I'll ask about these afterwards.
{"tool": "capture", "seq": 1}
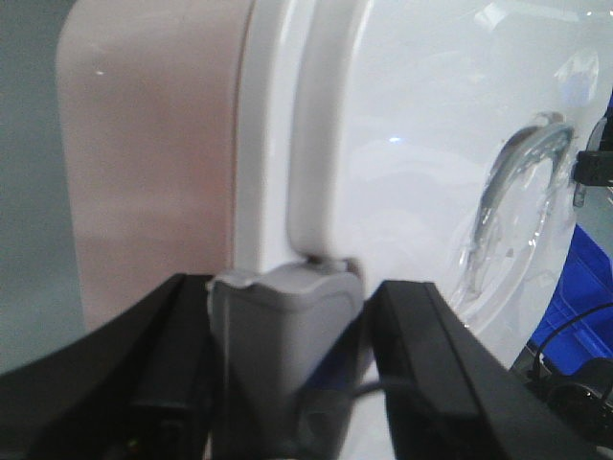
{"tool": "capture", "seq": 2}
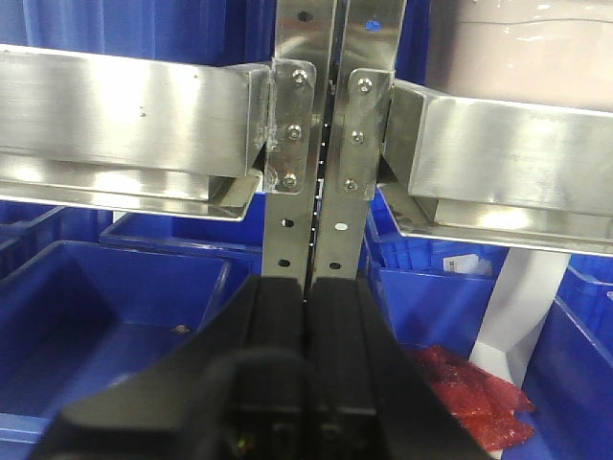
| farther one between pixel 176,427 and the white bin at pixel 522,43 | the white bin at pixel 522,43 |
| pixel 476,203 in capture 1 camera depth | 175 mm |
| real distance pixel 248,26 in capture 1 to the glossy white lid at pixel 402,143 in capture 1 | 49 mm |
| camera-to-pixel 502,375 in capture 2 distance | 886 mm |
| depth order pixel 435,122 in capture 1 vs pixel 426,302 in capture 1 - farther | pixel 435,122 in capture 1 |
